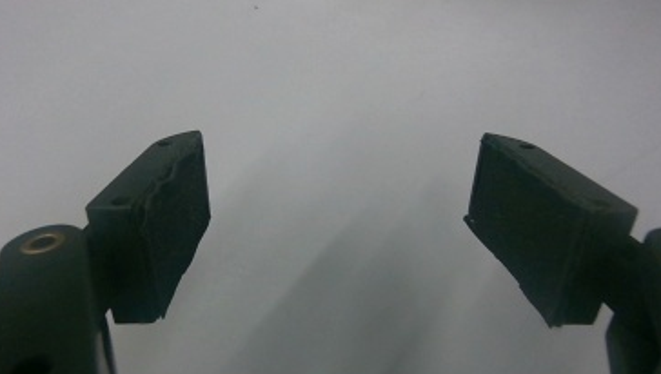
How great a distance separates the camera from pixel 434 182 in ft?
0.467

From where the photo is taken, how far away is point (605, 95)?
0.152m

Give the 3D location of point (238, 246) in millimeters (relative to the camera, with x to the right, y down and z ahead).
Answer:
(-33, 21, 139)

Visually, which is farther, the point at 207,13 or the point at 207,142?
the point at 207,13

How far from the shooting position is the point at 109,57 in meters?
0.201

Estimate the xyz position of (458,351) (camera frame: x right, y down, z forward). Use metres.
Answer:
(0.036, 0.047, 0.115)

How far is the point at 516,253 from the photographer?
3.58 inches

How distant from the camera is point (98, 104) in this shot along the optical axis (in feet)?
0.606

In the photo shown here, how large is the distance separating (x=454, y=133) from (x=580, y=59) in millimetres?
63

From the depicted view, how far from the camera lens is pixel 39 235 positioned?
70mm

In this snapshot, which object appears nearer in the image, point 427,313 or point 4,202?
point 427,313

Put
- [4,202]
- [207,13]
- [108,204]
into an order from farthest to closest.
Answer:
[207,13], [4,202], [108,204]

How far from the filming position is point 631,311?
0.224 ft

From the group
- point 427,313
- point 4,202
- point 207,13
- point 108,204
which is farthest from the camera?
point 207,13

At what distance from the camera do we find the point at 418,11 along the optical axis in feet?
0.618

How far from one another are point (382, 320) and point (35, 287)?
0.298 feet

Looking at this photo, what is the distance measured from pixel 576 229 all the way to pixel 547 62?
11.5 cm

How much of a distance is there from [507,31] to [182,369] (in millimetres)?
184

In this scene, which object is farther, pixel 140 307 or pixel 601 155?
pixel 601 155

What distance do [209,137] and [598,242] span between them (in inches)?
5.52

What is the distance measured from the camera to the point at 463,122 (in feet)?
0.504

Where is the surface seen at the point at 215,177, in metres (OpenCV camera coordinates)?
(-0.046, -0.004, 0.155)

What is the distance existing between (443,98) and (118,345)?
0.487 feet
